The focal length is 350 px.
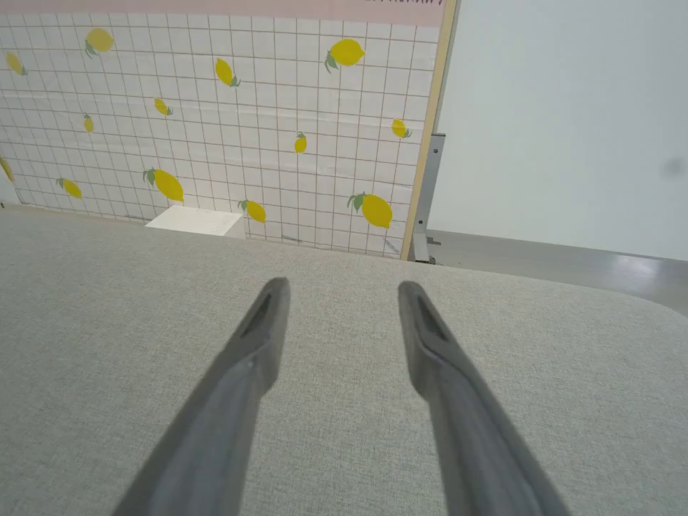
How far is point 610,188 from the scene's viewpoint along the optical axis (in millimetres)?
986

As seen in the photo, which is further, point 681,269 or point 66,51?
point 681,269

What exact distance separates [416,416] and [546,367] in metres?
0.132

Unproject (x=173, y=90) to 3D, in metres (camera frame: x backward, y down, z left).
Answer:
(-0.840, -0.409, 0.414)

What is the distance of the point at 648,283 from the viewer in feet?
3.520

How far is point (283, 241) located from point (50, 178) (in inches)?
29.81

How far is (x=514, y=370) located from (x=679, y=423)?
0.410ft

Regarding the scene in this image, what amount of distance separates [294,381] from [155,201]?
3.120 ft

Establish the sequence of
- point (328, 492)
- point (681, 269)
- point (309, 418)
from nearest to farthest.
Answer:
point (328, 492)
point (309, 418)
point (681, 269)

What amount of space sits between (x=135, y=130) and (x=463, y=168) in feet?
2.965

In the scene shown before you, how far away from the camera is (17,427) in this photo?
21.7 centimetres

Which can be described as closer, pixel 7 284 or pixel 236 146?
pixel 7 284

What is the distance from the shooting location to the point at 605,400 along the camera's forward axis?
0.279m

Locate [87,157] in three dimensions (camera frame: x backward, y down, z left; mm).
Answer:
(-976, -289, 735)

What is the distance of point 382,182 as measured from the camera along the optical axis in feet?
2.894

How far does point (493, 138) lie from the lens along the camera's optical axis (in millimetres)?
965

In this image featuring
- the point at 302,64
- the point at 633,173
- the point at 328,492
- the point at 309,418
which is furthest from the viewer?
the point at 633,173

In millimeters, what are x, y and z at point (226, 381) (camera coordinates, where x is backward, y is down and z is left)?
(-79, 28, 26)

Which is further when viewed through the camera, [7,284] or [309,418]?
[7,284]

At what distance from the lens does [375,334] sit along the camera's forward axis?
1.040ft

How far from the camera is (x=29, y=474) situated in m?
0.196

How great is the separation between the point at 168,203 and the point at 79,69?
391 mm

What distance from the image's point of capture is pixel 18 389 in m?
0.240
